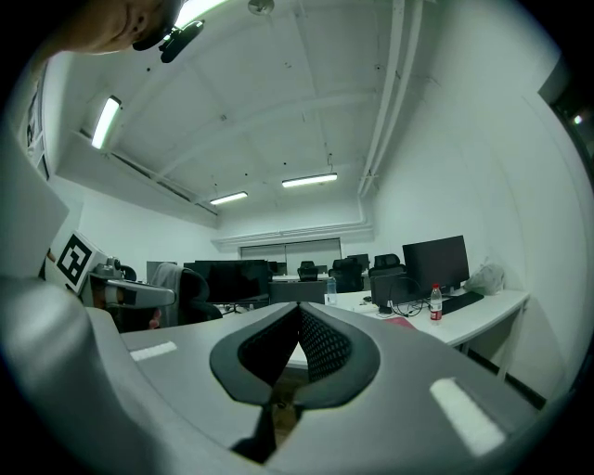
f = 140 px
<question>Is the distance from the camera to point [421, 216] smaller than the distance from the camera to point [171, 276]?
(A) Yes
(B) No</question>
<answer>B</answer>
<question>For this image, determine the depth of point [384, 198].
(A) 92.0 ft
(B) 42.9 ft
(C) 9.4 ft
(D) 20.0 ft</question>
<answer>C</answer>
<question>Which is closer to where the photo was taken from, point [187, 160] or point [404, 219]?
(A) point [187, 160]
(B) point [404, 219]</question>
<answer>B</answer>
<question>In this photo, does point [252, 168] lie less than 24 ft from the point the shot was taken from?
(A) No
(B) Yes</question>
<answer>B</answer>
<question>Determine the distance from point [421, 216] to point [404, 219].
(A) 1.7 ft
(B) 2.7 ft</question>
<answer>A</answer>
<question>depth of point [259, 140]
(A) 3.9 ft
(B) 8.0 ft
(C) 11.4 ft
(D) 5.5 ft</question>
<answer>B</answer>
